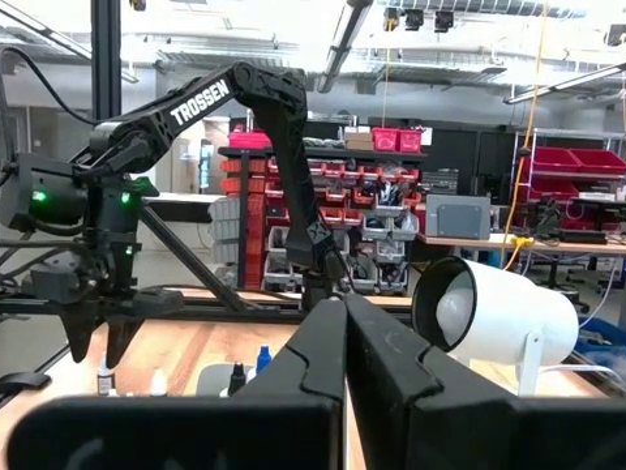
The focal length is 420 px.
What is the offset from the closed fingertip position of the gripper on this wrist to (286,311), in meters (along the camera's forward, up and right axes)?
(0.643, -0.117, -0.056)

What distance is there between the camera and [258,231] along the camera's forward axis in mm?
2550

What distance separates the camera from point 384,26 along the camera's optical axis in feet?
14.382

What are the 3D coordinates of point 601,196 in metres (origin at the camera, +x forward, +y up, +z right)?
(3.559, 0.321, 2.407)

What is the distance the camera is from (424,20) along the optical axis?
4.368m

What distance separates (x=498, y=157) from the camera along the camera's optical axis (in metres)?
4.739

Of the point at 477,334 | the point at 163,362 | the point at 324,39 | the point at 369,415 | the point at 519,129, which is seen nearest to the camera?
the point at 369,415

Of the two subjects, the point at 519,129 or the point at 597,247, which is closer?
the point at 597,247

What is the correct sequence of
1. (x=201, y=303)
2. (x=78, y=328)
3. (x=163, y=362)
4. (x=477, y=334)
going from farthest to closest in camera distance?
1. (x=201, y=303)
2. (x=163, y=362)
3. (x=78, y=328)
4. (x=477, y=334)

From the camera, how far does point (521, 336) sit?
1.415 ft

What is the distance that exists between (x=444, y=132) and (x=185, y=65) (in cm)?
305.1

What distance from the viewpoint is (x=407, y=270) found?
2.379 meters

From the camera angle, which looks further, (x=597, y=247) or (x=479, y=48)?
(x=479, y=48)

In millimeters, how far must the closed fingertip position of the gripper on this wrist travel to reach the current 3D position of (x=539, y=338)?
404

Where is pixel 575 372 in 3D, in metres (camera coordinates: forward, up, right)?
(0.609, -0.197, 0.376)

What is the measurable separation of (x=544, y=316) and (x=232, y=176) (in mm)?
2387

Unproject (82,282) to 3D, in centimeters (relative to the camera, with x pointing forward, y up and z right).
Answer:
(40.7, -4.7, -22.6)

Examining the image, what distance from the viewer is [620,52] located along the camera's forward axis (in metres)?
4.535

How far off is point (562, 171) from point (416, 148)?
2026mm

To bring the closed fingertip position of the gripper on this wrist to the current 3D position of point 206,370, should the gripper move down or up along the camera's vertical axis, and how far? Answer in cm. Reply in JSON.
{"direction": "down", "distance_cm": 10.8}

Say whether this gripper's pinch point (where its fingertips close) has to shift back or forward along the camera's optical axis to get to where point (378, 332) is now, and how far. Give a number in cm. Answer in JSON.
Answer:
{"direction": "back", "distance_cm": 2.7}

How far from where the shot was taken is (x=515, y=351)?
436 mm

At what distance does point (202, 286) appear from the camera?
2.841 feet

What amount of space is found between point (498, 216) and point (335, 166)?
112.9cm

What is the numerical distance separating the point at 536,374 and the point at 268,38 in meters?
4.922

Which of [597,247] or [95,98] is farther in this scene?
[597,247]

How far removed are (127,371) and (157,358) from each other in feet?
0.152
